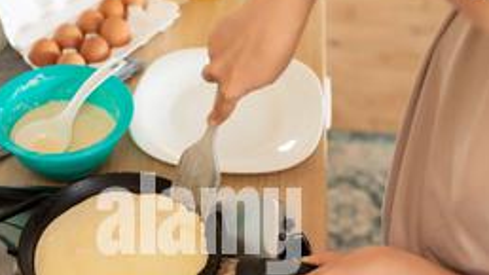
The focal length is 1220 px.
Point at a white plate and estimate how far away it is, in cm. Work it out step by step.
Location: (245, 133)
Edge pixels: (135, 105), (323, 128)
Apparent size = √((323 − 135)² + (128 − 105)²) = 189 px
Actual size ≈ 26.3 cm
Depth = focal length × actual size / apparent size = 1220 × 26.3 / 189 = 169.8 cm
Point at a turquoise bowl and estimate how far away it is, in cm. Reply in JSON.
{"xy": [46, 93], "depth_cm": 168.9}
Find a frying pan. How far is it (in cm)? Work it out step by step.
Location: (137, 184)
Edge pixels: (31, 222), (315, 268)
Apparent size = √((315 − 31)² + (268 − 222)²) = 288 px
Actual size ≈ 34.4 cm
Depth = focal length × actual size / apparent size = 1220 × 34.4 / 288 = 145.7 cm
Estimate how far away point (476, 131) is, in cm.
137.3
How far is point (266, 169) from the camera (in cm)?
161.8
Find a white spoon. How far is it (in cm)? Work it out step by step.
Location: (69, 112)
Edge pixels: (21, 145), (122, 59)
Apparent size = √((122 − 21)² + (145 − 59)²) = 133 px
Actual size ≈ 17.8 cm
Depth = focal length × actual size / apparent size = 1220 × 17.8 / 133 = 163.3 cm
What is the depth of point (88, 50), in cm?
176.4
